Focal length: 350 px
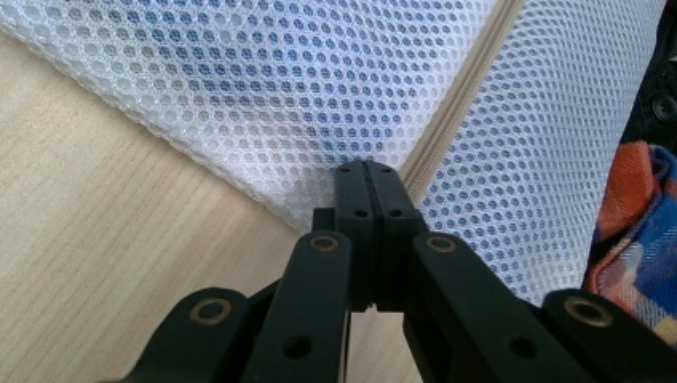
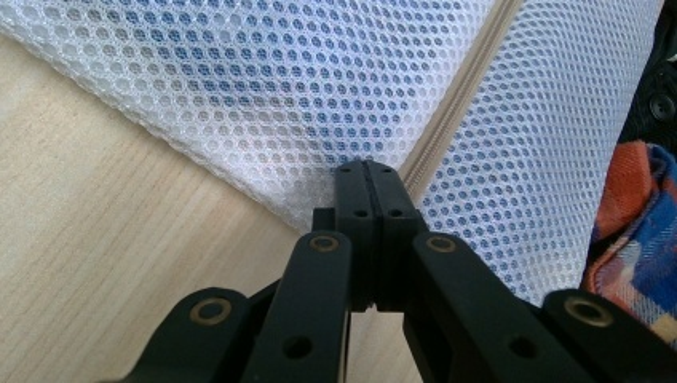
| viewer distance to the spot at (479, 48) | 128mm. |
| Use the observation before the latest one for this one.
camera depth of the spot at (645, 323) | 162mm. |
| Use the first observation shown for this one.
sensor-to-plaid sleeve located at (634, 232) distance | 152mm. |
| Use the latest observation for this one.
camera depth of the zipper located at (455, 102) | 123mm. |
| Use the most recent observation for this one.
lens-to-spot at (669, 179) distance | 162mm. |
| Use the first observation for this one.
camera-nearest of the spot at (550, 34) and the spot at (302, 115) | The spot at (302, 115). |
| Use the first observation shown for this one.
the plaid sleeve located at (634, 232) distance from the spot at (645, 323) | 47mm. |
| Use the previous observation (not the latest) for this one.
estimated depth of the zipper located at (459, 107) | 123mm. |
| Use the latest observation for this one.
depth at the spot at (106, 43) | 88mm. |
